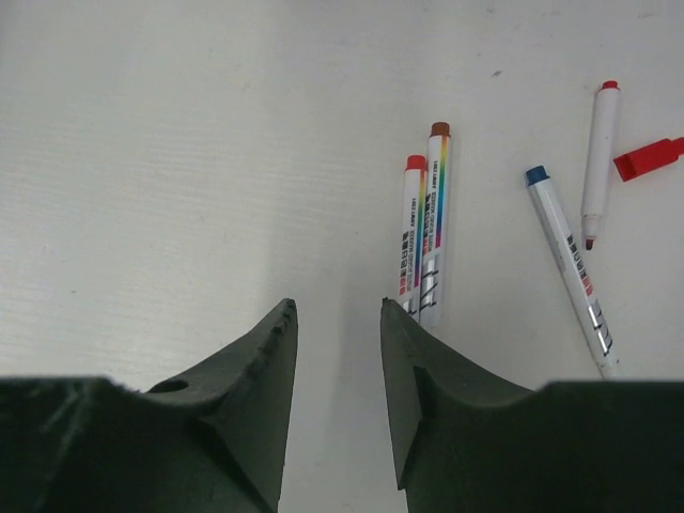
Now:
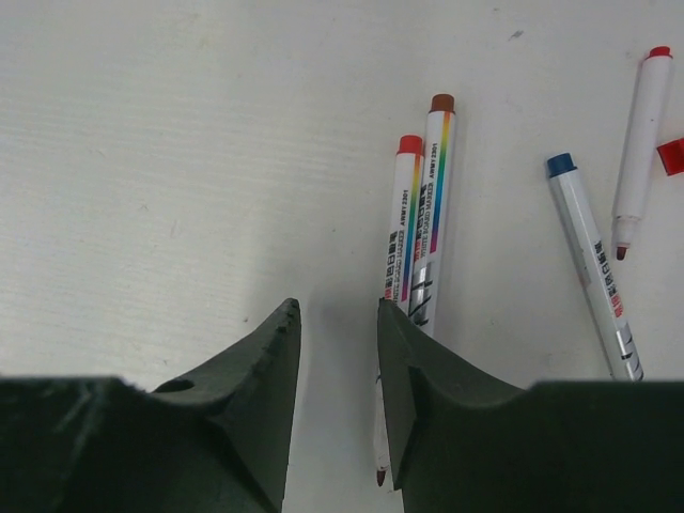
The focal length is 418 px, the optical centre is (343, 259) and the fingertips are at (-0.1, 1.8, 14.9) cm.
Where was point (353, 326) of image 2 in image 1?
[365, 321]
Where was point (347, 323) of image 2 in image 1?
[361, 318]
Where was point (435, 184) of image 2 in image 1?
[437, 193]
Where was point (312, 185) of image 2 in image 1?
[337, 197]
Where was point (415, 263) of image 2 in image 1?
[423, 256]
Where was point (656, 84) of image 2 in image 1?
[609, 110]
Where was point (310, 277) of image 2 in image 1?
[337, 271]
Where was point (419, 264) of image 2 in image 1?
[427, 257]
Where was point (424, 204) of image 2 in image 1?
[429, 209]
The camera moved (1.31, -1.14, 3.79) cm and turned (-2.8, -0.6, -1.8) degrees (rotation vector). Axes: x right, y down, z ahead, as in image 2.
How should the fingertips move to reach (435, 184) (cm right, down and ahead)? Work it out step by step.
Match in image 1: (437, 193)
Lens distortion: small
Corrected for the turn = (437, 193) rotated by (2.8, 0.6, 1.8) degrees = (445, 175)
Shift in x = 445 - 435 = 10 px
Pixels from centre = 445 - 343 = 102 px
Depth = (focal length * move right - pixels from centre * move ahead) / shift = (418 * 1.31 - 102 * 3.79) / 10 = (547.58 - 386.58) / 10 = 161 / 10 = 16.1 cm
Right of the camera = (x - centre x) * depth / focal length = (435 - 343) * 16.1 / 418 = 3.5 cm
Down from the camera = (y - centre y) * depth / focal length = (184 - 259) * 16.1 / 418 = -2.9 cm
Offset = (right, down, depth) - fingertips = (3.5, -2.9, 16.1) - (-0.1, 1.8, 14.9) = (3.6, -4.7, 1.2) cm
Is that point where the fingertips would close? no
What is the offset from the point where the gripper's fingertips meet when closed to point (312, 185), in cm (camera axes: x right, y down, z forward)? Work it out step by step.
Match in image 1: (337, 197)
Lens distortion: small
Corrected for the turn = (337, 197) rotated by (2.8, 0.6, 1.8) degrees = (344, 176)
Shift in x = 344 - 312 = 32 px
Pixels from centre = 344 - 343 = 1 px
Depth = (focal length * move right - pixels from centre * move ahead) / shift = (418 * 1.31 - 1 * 3.79) / 32 = (547.58 - 3.79) / 32 = 543.79 / 32 = 17.0 cm
Right of the camera = (x - centre x) * depth / focal length = (312 - 343) * 17.0 / 418 = -1.3 cm
Down from the camera = (y - centre y) * depth / focal length = (185 - 259) * 17.0 / 418 = -3.0 cm
Offset = (right, down, depth) - fingertips = (-1.3, -3.0, 17.0) - (-0.1, 1.8, 14.9) = (-1.2, -4.8, 2.1) cm
Is that point where the fingertips would close? no
